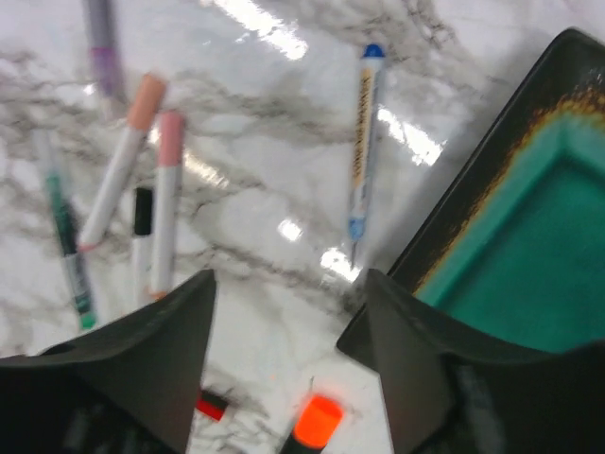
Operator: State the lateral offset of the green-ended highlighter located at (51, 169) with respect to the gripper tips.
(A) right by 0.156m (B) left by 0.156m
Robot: B
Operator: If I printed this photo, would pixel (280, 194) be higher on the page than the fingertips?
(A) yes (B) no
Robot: A
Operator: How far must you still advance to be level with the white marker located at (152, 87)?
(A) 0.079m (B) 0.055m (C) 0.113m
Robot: C
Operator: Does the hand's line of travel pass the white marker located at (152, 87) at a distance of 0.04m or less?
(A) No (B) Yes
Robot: A
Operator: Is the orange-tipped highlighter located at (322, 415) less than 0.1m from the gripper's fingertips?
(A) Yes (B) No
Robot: B
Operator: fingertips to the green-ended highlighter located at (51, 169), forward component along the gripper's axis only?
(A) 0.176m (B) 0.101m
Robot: B
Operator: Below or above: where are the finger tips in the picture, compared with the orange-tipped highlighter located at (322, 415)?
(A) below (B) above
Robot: B
